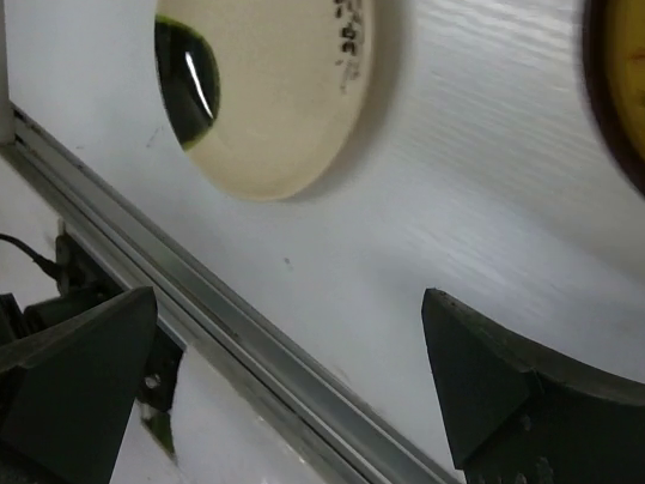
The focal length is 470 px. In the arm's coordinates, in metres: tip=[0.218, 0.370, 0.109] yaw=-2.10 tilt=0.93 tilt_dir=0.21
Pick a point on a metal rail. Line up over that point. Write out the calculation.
Metal rail: at (388, 479)
Going straight down, the gripper lands at: (421, 250)
Error right in the picture ≈ -0.016 m
Error up in the picture ≈ -0.138 m
Picture right, in the arm's axes = (cos(yaw), sin(yaw)) = (cos(-2.10), sin(-2.10)) = (-0.505, -0.863)
Picture up, in the arm's axes = (-sin(yaw), cos(yaw)) = (0.863, -0.505)
Move = error right × picture right + error up × picture up = -0.016 × (-0.505, -0.863) + (-0.138) × (0.863, -0.505) = (-0.111, 0.083) m
Goal = tip + move = (0.218, 0.370) + (-0.111, 0.083) = (0.107, 0.453) m
Distance to move = √((-0.111)² + 0.083²) = 0.139 m
Lined up already (within 0.02 m)? 0.139 ≥ 0.02, so no
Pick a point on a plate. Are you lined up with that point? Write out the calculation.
Plate: at (263, 36)
Going straight down, the gripper lands at: (421, 250)
Error right in the picture ≈ -0.094 m
Error up in the picture ≈ 0.099 m
Picture right, in the arm's axes = (cos(yaw), sin(yaw)) = (cos(-2.10), sin(-2.10)) = (-0.505, -0.863)
Picture up, in the arm's axes = (-sin(yaw), cos(yaw)) = (0.863, -0.505)
Move = error right × picture right + error up × picture up = -0.094 × (-0.505, -0.863) + 0.099 × (0.863, -0.505) = (0.133, 0.031) m
Goal = tip + move = (0.218, 0.370) + (0.133, 0.031) = (0.351, 0.401) m
Distance to move = √(0.133² + 0.031²) = 0.137 m
Lined up (within 0.02 m)? 0.137 ≥ 0.02, so no
